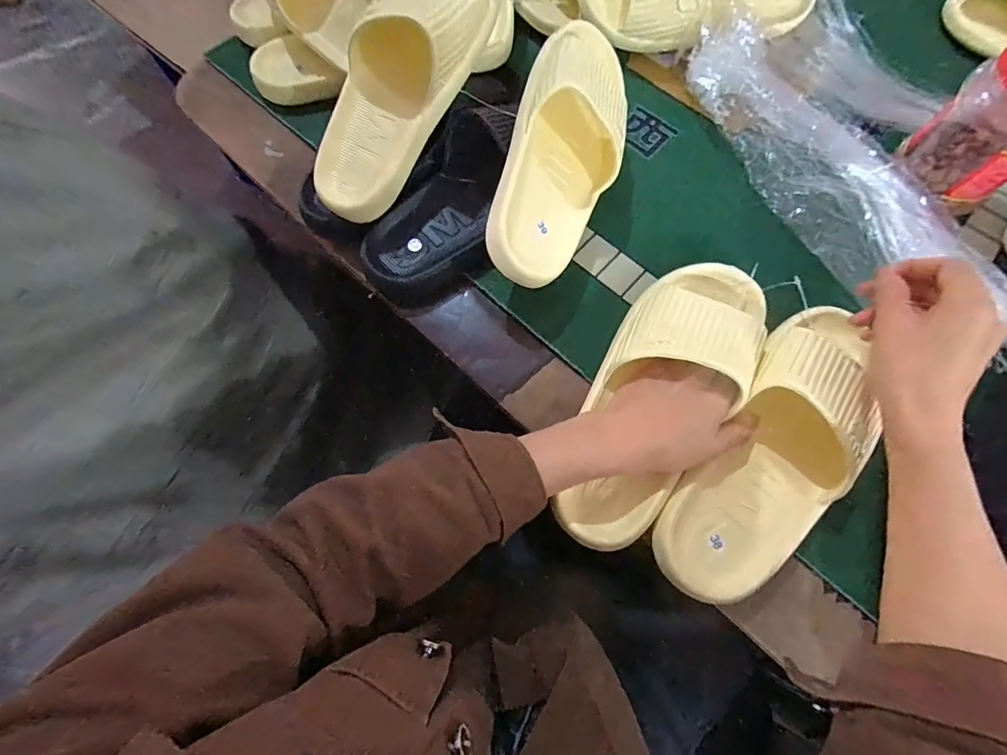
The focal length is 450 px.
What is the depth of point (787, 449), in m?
0.318
